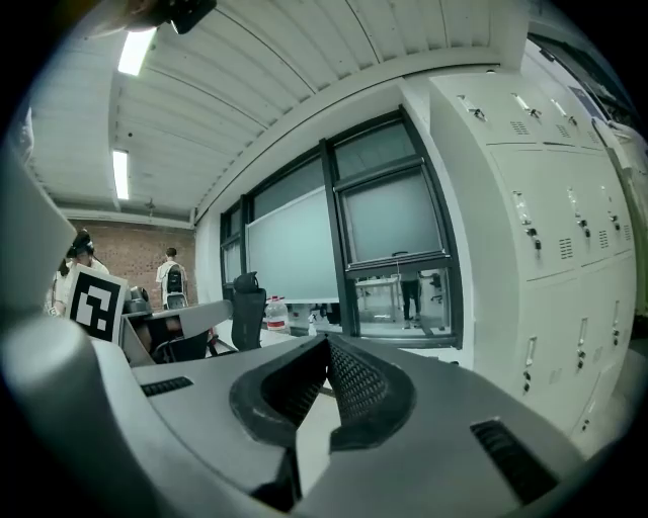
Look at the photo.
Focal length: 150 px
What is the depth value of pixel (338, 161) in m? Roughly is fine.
1.6 m.
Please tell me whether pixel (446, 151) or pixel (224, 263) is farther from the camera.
Pixel (224, 263).
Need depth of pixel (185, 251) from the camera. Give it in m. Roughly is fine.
2.7 m.
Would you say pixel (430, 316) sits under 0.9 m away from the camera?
No.
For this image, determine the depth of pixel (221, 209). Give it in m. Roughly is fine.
2.6 m.
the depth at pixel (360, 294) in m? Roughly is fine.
1.4 m.
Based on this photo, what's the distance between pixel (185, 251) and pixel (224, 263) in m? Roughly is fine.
1.2 m.
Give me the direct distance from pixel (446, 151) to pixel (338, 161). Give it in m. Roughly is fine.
1.2 m.
